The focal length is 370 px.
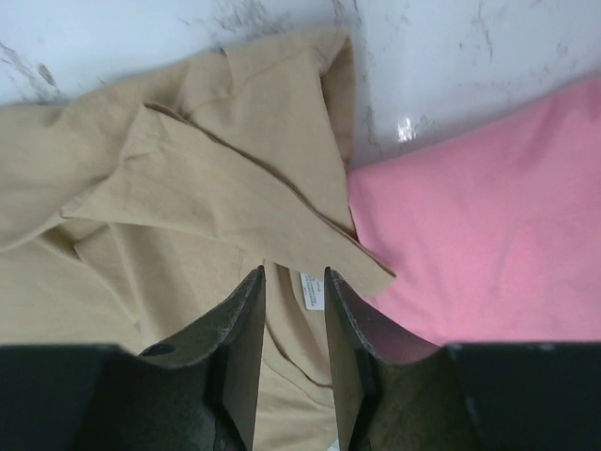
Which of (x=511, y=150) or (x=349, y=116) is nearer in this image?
(x=511, y=150)

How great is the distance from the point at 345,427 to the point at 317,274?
0.512ft

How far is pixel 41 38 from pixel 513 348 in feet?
1.002

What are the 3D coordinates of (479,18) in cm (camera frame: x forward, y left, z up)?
(18.8, -9.4, 10.8)

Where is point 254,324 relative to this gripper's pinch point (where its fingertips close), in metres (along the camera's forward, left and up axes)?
(-0.039, 0.012, -0.009)

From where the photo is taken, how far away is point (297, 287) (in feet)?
0.892

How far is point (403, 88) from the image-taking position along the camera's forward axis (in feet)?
0.682

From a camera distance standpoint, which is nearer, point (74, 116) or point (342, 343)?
point (342, 343)

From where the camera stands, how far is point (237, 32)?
213 millimetres

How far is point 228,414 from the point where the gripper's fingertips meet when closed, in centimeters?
7.8

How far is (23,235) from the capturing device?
0.909 feet

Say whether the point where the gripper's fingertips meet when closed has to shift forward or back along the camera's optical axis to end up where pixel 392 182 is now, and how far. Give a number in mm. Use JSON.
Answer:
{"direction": "forward", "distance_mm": 52}

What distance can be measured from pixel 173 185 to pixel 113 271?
0.349ft

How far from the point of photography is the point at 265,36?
0.692 ft

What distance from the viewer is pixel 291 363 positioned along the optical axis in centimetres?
30.2

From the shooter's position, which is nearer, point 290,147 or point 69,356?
point 69,356

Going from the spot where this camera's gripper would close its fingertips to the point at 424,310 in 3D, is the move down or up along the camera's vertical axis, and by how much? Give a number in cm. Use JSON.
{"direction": "down", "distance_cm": 3.3}

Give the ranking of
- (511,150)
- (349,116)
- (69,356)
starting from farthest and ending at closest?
1. (349,116)
2. (511,150)
3. (69,356)

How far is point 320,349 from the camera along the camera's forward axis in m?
0.291

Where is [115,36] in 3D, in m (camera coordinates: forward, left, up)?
(0.226, 0.114, 0.118)

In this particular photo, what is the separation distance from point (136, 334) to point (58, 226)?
11.0cm

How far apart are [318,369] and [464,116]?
8.46 inches

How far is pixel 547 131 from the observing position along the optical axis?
0.183m

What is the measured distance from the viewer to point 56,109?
240mm

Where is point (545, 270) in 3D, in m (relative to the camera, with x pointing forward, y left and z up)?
(0.205, -0.139, -0.025)

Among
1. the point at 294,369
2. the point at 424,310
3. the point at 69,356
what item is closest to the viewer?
the point at 69,356

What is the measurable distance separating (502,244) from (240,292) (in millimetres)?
158
